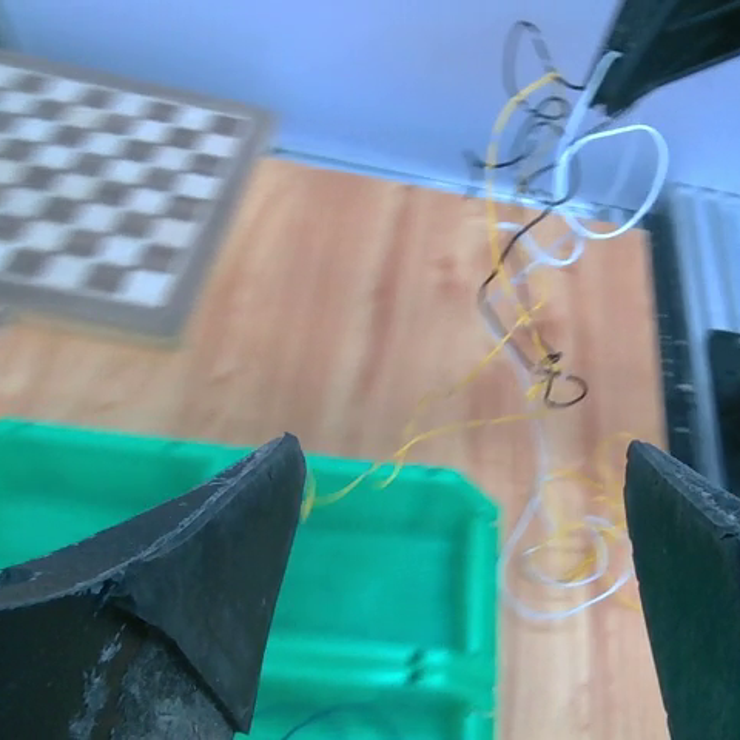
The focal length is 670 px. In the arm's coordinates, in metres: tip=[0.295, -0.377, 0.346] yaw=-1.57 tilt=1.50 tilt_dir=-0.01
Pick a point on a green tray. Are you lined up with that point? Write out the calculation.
Green tray: pixel (380, 659)
Where the gripper would land if lowered vertically: (395, 675)
Offset right in the image: about -0.010 m
Offset up in the image: about 0.008 m
Image right, in the arm's axes = (cos(yaw), sin(yaw)) = (cos(-1.57), sin(-1.57)) = (0.001, -1.000)
Image up, in the arm's axes = (-sin(yaw), cos(yaw)) = (1.000, 0.001)
Move = offset right * image right + offset up * image up = -0.010 * (0.001, -1.000) + 0.008 * (1.000, 0.001) = (0.008, 0.010) m
Target = tip + move = (0.295, -0.377) + (0.008, 0.010) = (0.303, -0.367) m
Distance to move = sqrt(0.008^2 + 0.010^2) = 0.013 m
Lined up (within 0.02 m)? 0.013 < 0.02, so yes
